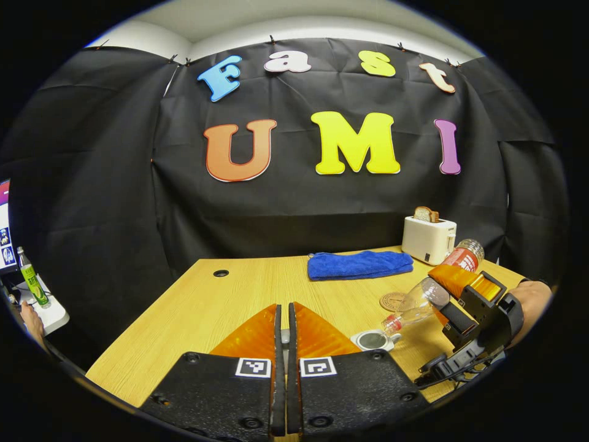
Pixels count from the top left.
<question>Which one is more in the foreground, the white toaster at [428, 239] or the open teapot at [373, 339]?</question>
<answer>open teapot</answer>
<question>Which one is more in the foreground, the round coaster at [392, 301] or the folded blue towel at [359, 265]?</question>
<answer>round coaster</answer>
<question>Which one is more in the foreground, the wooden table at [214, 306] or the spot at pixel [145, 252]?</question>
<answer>wooden table at [214, 306]</answer>
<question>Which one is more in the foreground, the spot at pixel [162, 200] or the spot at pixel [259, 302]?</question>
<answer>spot at pixel [259, 302]</answer>
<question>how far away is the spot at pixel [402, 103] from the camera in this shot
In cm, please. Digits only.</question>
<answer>63.0</answer>
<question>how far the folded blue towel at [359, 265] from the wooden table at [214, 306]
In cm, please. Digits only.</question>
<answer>41.3</answer>
